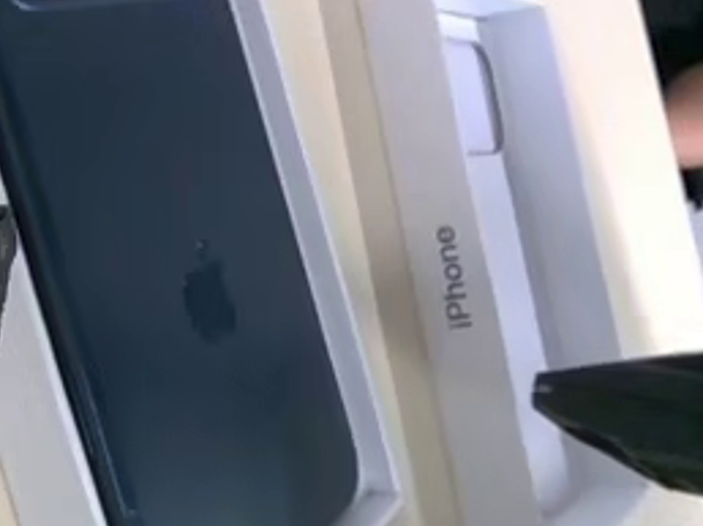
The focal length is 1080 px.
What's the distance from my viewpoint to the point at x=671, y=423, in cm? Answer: Approx. 23.7 centimetres
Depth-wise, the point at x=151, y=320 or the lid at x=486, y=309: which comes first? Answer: The point at x=151, y=320
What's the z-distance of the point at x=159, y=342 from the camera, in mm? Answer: Approx. 189 millimetres
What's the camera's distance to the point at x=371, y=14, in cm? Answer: Approx. 32.4 centimetres
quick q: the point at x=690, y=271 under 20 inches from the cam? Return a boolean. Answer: False
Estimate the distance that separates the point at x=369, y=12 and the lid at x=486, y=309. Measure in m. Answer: Approx. 0.096 metres
